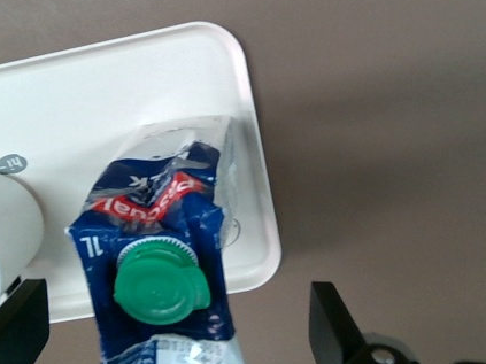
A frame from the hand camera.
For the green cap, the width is 34 mm.
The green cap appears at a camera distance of 162 mm.
